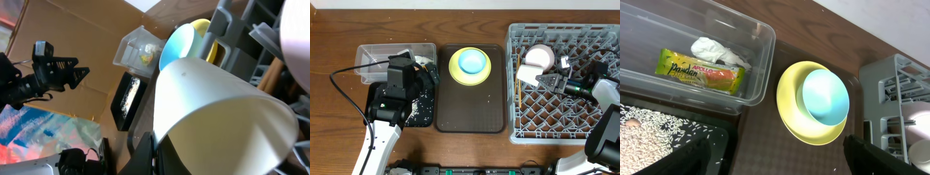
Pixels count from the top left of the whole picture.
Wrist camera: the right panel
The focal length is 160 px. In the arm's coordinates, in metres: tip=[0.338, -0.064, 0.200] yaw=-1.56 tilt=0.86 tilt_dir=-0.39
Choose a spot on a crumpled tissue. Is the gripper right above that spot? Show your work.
Crumpled tissue: pixel (717, 51)
Where the gripper would land: (727, 140)
Offset right in the image ≈ -0.037 m
Offset up in the image ≈ 0.148 m
Image right, in the arm's axes = (cos(yaw), sin(yaw)) = (cos(-1.56), sin(-1.56)) = (0.011, -1.000)
Image up, in the arm's axes = (-sin(yaw), cos(yaw)) = (1.000, 0.011)
Move = offset right · image right + offset up · image up = -0.037 · (0.011, -1.000) + 0.148 · (1.000, 0.011) = (0.148, 0.039) m
Goal = tip + move = (0.338, -0.064) + (0.148, 0.039) = (0.486, -0.025) m
Distance to move = √(0.148² + 0.039²) = 0.153 m
Lined up (within 0.02 m)? 0.153 ≥ 0.02, so no
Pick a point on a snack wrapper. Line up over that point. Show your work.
Snack wrapper: pixel (699, 72)
Where the gripper would land: (727, 140)
Offset right in the image ≈ -0.060 m
Offset up in the image ≈ 0.111 m
Image right, in the arm's axes = (cos(yaw), sin(yaw)) = (cos(-1.56), sin(-1.56)) = (0.011, -1.000)
Image up, in the arm's axes = (-sin(yaw), cos(yaw)) = (1.000, 0.011)
Move = offset right · image right + offset up · image up = -0.060 · (0.011, -1.000) + 0.111 · (1.000, 0.011) = (0.110, 0.061) m
Goal = tip + move = (0.338, -0.064) + (0.110, 0.061) = (0.448, -0.003) m
Distance to move = √(0.110² + 0.061²) = 0.126 m
Lined up before the move (within 0.02 m)? 0.126 ≥ 0.02, so no
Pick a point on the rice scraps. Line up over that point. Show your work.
Rice scraps: pixel (644, 141)
Where the gripper would land: (727, 140)
Offset right in the image ≈ -0.118 m
Offset up in the image ≈ -0.002 m
Image right, in the arm's axes = (cos(yaw), sin(yaw)) = (cos(-1.56), sin(-1.56)) = (0.011, -1.000)
Image up, in the arm's axes = (-sin(yaw), cos(yaw)) = (1.000, 0.011)
Move = offset right · image right + offset up · image up = -0.118 · (0.011, -1.000) + (-0.002) · (1.000, 0.011) = (-0.003, 0.118) m
Goal = tip + move = (0.338, -0.064) + (-0.003, 0.118) = (0.335, 0.054) m
Distance to move = √((-0.003)² + 0.118²) = 0.118 m
Lined up before the move (within 0.02 m)? 0.118 ≥ 0.02, so no
